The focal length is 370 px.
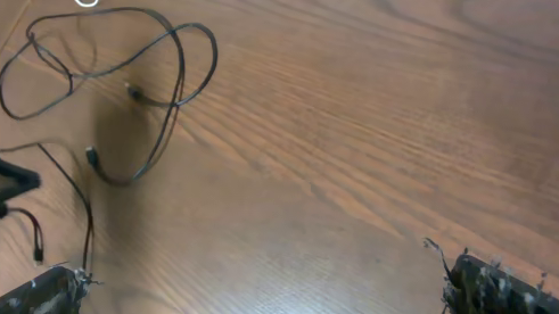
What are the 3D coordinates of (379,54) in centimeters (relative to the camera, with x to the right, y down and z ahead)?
(10.8, -11.2, 41.3)

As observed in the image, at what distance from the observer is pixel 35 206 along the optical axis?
54.9cm

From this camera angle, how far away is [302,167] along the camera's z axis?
0.40 m

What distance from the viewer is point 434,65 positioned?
386mm

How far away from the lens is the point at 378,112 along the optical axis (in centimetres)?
39.3

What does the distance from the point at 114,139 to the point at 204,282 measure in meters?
0.26

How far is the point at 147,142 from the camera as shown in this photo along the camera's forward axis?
500mm

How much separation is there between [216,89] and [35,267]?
372mm

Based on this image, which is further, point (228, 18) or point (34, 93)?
point (34, 93)

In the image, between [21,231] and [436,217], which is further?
[21,231]

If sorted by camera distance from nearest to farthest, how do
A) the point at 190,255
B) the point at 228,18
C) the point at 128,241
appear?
the point at 190,255, the point at 128,241, the point at 228,18

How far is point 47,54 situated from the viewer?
0.66 m

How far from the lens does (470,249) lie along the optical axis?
12.75 inches

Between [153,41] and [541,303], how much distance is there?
0.58m

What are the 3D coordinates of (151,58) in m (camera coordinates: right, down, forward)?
(-0.193, -0.149, 0.550)

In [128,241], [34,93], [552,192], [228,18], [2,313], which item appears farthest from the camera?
[34,93]

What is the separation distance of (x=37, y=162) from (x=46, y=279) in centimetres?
60.9

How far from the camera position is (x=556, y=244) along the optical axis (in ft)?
1.00

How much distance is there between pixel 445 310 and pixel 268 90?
0.29 meters

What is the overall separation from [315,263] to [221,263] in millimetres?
107

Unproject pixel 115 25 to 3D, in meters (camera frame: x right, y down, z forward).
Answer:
(-0.278, -0.223, 0.610)

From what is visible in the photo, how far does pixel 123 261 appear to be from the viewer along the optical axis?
0.45m

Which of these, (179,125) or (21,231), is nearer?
(179,125)
